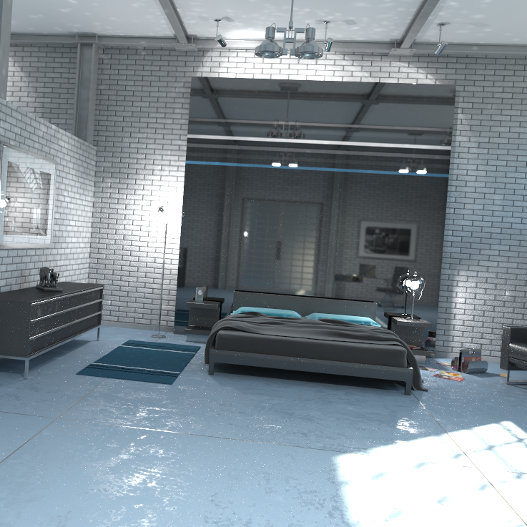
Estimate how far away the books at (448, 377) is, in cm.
694.5
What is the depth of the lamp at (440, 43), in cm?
738.0
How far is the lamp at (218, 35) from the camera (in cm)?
775.7
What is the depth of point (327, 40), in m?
7.51
